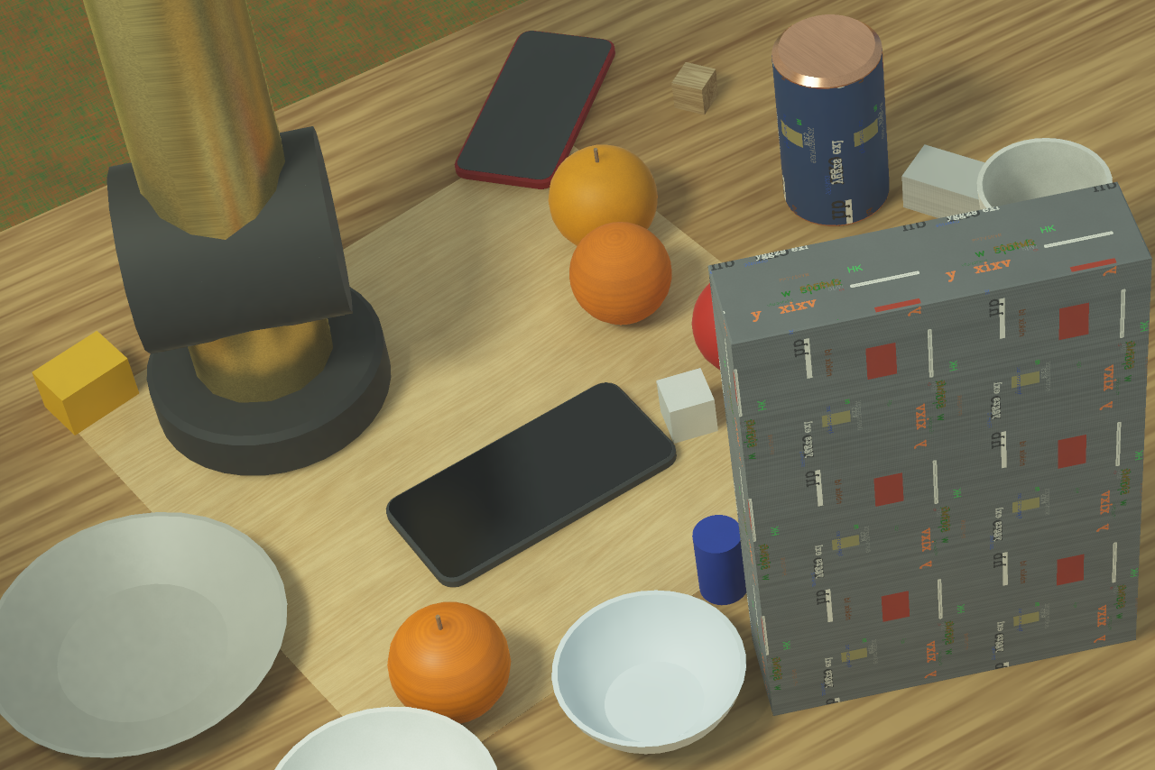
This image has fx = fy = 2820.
### Let me know the depth of the can near (831, 119).
1.68 metres

### So how far is the block near (687, 405) from the spot at pixel (583, 398)?
0.07 metres

### How far back from the lens is the phone near (530, 483)?
1.63 metres

### What's the camera depth reading for the block near (687, 405)?
1.63 metres

